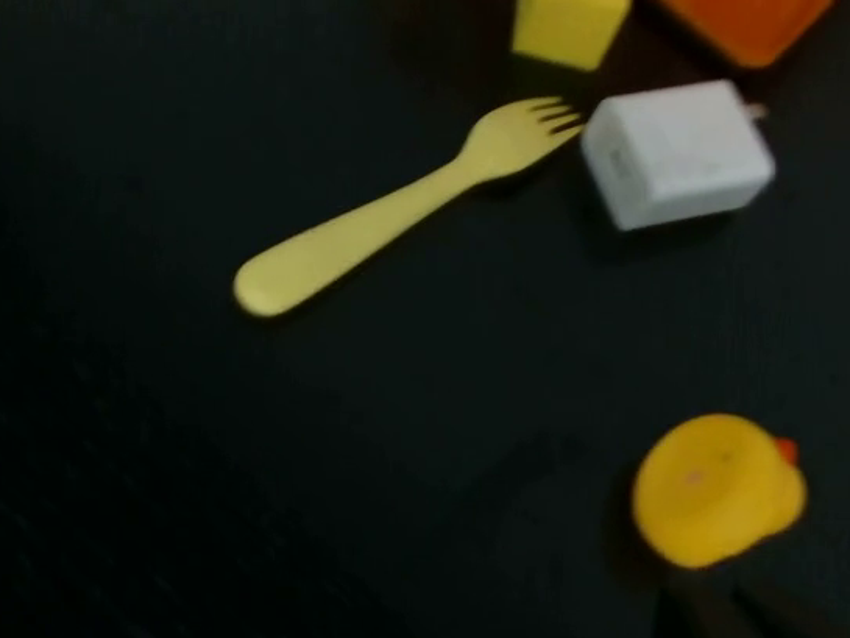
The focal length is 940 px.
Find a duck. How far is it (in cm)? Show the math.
Position in the image: (719, 489)
Edge pixels: (637, 528), (780, 452)
Size in pixels = √((780 - 637)² + (528 - 452)²) = 162 px
Real size ≈ 5.1 cm
Distance = focal length × real size / size in pixels = 940 × 5.1 / 162 = 29.6 cm
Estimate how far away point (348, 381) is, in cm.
33.1
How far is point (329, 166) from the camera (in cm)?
36.4
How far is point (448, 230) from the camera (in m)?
0.362
